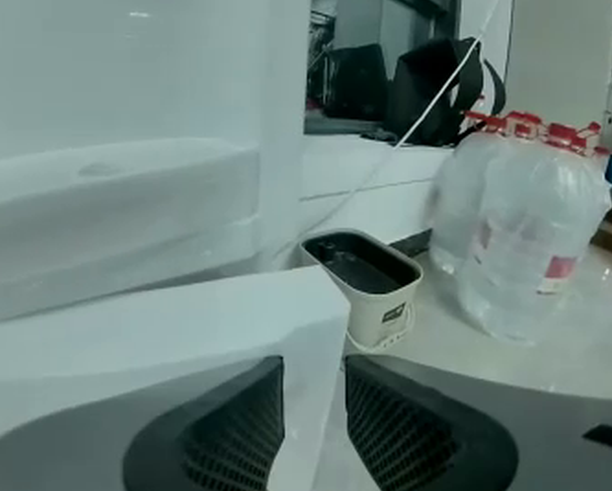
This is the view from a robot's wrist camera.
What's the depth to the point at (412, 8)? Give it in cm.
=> 90.3
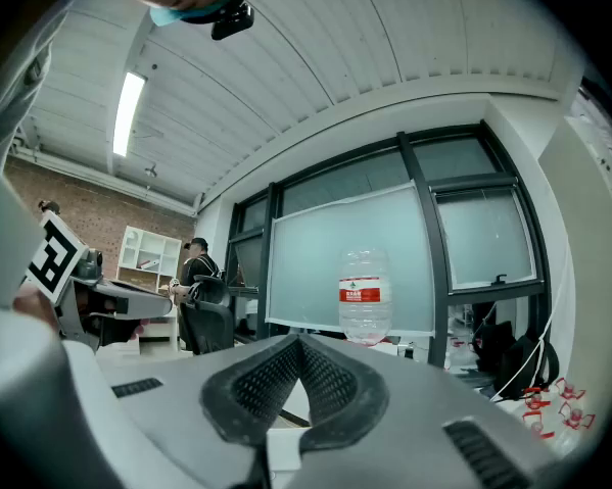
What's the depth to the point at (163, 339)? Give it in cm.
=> 215.4
